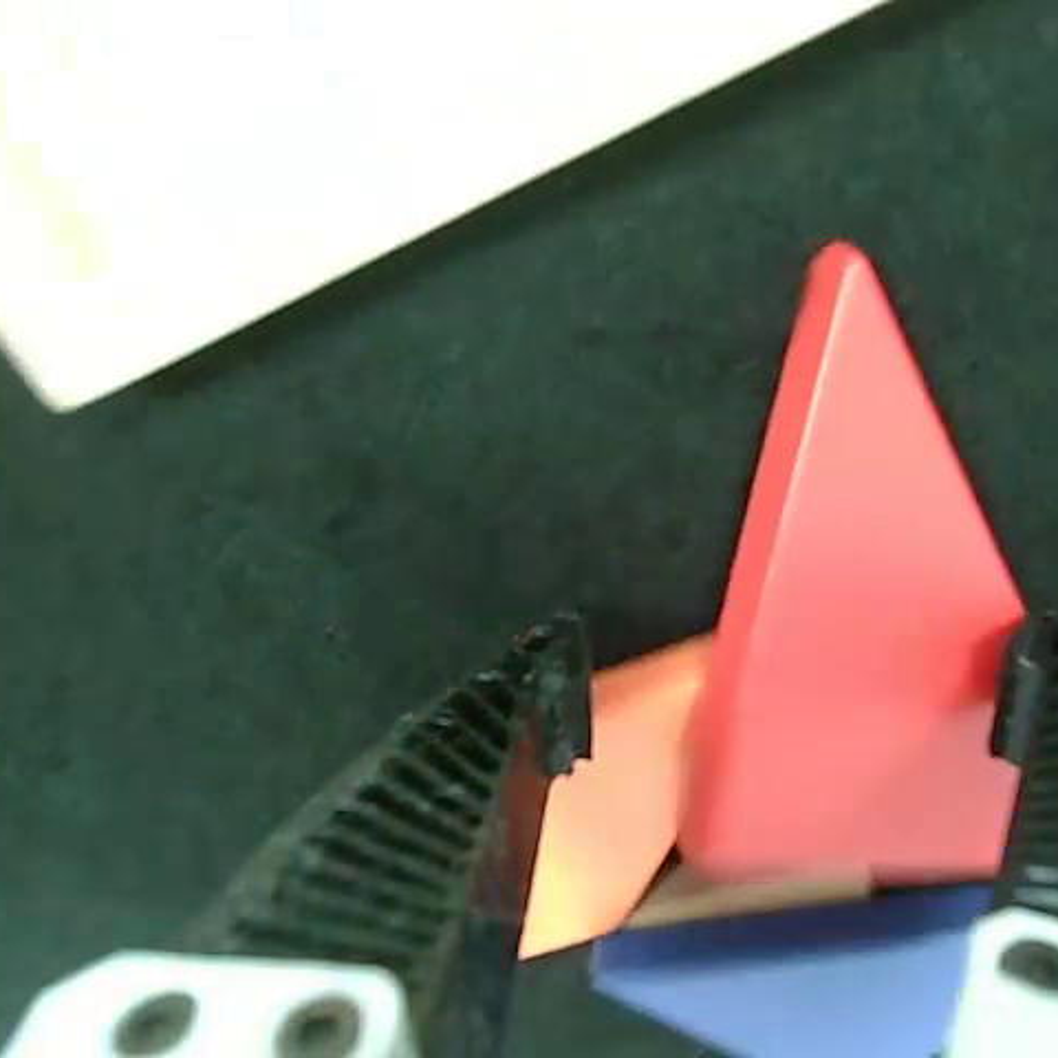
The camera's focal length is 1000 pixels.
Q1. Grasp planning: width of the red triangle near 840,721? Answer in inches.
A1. 1.3 in

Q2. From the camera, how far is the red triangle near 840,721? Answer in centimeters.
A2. 12.2 cm

